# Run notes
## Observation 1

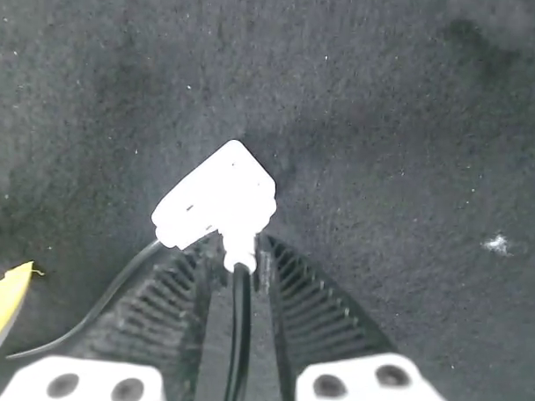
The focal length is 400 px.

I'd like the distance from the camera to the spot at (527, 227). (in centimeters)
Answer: ~18 cm
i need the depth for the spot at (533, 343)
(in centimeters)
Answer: ~20 cm
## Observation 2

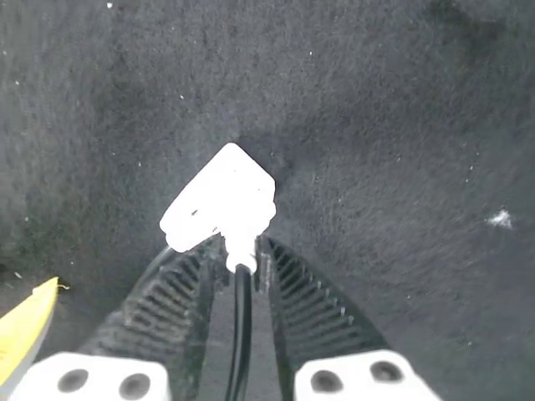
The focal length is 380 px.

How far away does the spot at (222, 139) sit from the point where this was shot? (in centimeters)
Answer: ~17 cm
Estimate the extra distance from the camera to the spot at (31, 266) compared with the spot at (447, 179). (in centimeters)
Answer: ~4 cm
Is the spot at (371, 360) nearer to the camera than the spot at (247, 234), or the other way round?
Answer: the spot at (371, 360)
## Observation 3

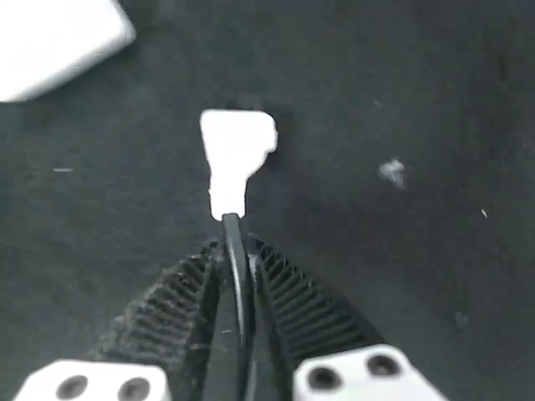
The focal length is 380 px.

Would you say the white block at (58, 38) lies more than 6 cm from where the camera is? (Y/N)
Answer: Y
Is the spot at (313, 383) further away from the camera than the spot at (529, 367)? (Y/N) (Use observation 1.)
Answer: N
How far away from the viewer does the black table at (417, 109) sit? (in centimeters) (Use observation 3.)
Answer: ~15 cm
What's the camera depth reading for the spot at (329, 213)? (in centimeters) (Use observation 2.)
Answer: ~18 cm
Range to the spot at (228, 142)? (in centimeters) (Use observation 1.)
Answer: ~17 cm
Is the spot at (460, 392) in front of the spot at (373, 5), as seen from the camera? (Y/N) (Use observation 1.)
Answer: N
